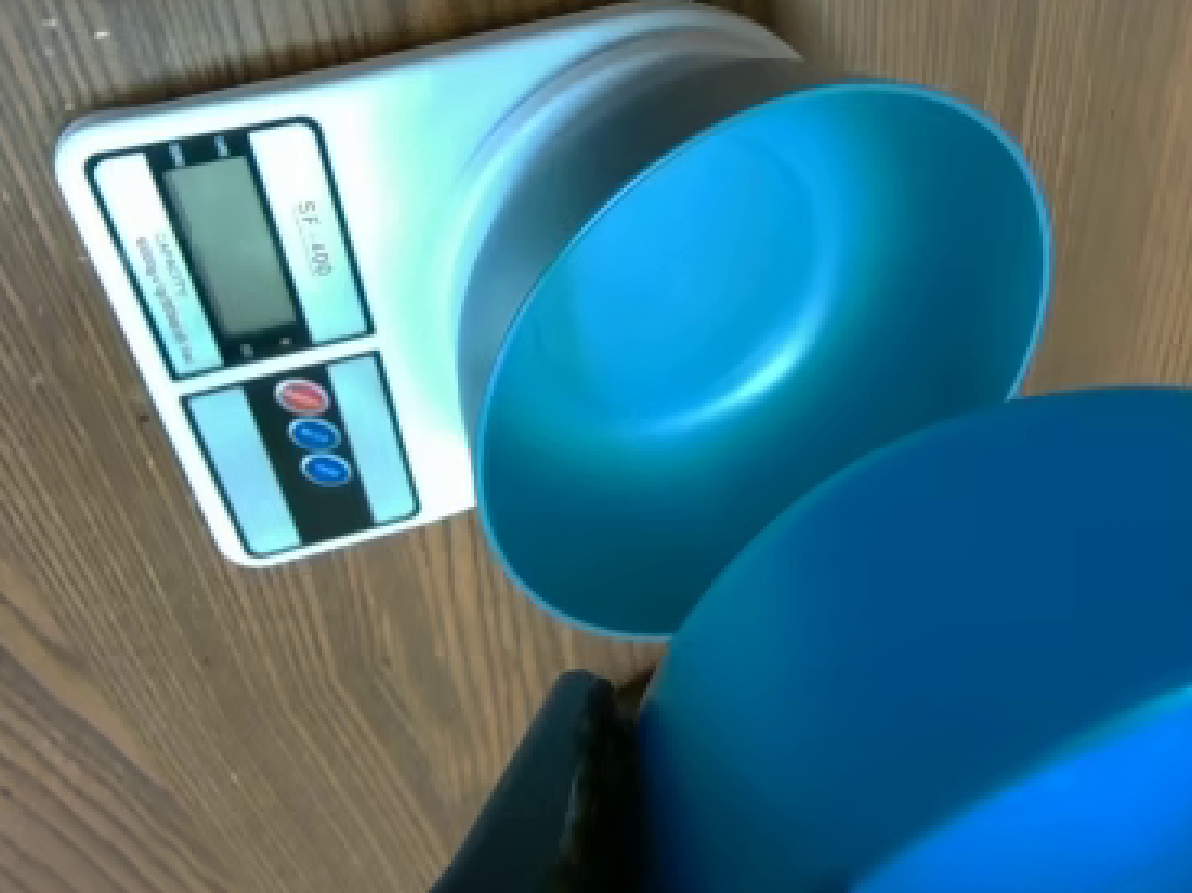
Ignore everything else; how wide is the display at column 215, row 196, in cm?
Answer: 2.0cm
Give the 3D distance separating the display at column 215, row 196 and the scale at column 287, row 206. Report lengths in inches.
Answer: 0.7in
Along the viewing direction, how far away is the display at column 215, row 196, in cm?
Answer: 26.1cm
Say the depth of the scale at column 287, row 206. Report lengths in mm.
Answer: 269mm
